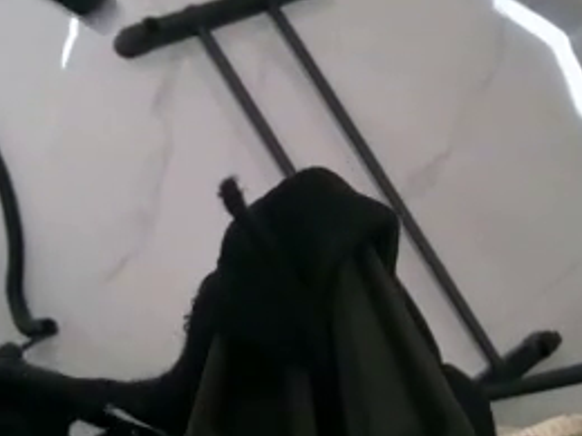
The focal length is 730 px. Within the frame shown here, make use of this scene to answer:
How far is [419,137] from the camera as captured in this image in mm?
1259

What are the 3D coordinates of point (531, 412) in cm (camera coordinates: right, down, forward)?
(38.0, 31.0, 116.0)

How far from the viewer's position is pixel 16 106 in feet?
3.215

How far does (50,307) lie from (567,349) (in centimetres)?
84.4

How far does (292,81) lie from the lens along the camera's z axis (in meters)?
1.189

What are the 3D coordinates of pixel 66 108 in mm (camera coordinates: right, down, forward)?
(-320, -155, 1012)

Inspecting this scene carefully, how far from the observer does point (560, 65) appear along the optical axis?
1383mm

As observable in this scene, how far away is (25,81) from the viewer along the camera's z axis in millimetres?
998

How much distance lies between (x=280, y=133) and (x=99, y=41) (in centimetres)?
30.9

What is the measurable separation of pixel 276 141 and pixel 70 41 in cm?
34.2

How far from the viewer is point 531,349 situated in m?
1.170

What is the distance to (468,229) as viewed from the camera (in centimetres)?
123.6

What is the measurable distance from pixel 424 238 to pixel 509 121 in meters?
0.319

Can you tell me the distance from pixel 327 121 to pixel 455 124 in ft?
0.828

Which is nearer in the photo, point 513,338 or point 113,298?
point 113,298

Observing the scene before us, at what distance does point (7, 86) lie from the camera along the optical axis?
3.229ft

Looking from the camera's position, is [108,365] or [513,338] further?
[513,338]

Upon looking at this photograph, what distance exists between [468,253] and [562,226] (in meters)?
0.214

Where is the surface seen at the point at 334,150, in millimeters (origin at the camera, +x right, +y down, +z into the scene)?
(69, -107, 1178)

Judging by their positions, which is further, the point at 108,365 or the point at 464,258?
the point at 464,258

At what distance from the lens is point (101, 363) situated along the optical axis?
0.914 metres
